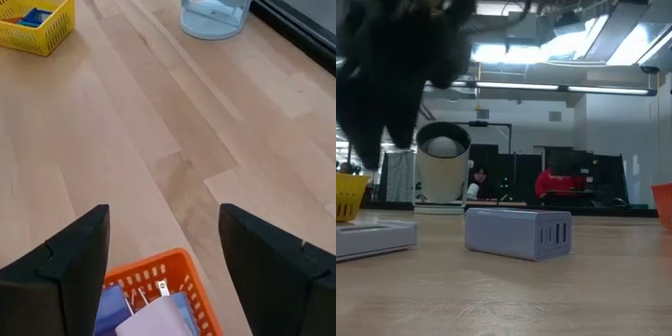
The depth of the orange tray at (159, 266) is 9.4 inches.
The depth of the spot at (177, 207) is 12.6 inches.
The depth of the spot at (307, 89) is 16.5 inches.
